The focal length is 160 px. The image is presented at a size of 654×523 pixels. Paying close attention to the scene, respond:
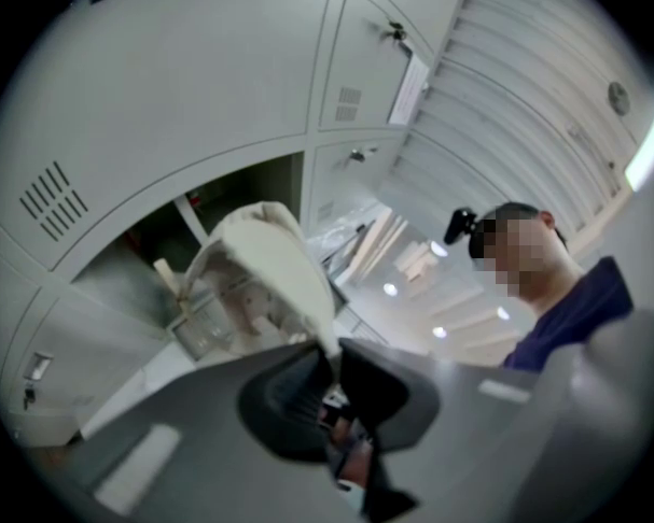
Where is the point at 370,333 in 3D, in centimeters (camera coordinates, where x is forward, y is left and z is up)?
(547.2, -153.8, -260.5)

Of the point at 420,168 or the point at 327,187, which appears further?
the point at 420,168

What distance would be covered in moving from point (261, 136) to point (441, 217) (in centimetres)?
162.4

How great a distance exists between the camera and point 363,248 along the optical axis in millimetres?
5115

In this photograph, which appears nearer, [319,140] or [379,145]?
[319,140]

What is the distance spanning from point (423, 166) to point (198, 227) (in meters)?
1.787

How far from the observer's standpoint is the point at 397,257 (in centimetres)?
487.7

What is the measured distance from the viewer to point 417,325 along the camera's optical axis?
5.544m

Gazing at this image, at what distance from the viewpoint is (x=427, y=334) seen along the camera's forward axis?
541.3 centimetres

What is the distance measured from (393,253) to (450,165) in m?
3.950

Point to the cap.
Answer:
(268, 260)

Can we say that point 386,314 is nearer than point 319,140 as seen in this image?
No

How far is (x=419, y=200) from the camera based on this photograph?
4.509 feet

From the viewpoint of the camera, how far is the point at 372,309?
576.2cm

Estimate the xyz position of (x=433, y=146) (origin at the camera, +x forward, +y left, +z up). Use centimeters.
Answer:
(110.5, -96.0, 104.4)

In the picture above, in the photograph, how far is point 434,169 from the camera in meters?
1.224

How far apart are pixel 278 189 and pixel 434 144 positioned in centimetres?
155.7

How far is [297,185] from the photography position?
329mm
